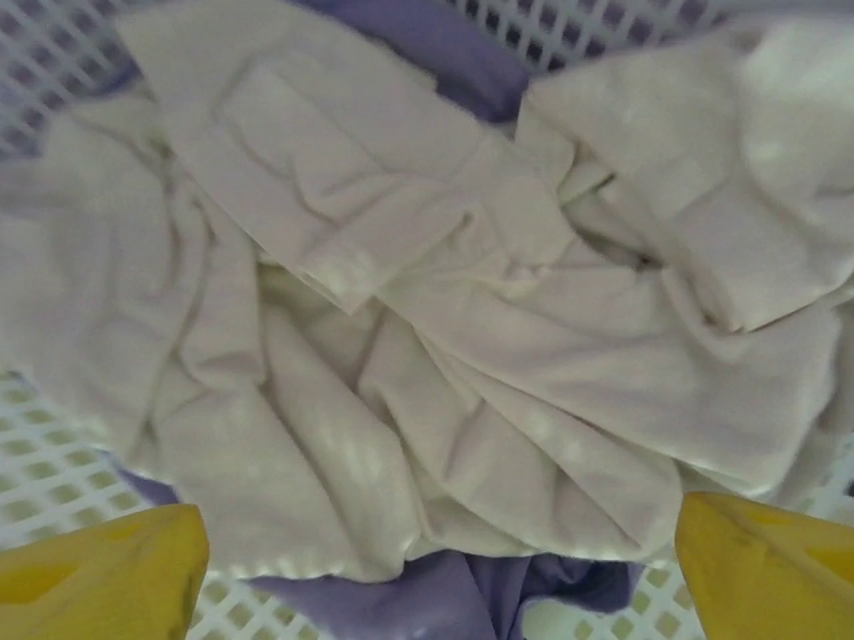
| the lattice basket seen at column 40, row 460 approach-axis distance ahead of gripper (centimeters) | 5.6 |
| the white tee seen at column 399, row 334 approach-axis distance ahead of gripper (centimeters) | 10.0 |
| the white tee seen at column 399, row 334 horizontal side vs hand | left |
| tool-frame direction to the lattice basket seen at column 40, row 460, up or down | down |
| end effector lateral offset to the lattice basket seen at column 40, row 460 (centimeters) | left 12.1 |
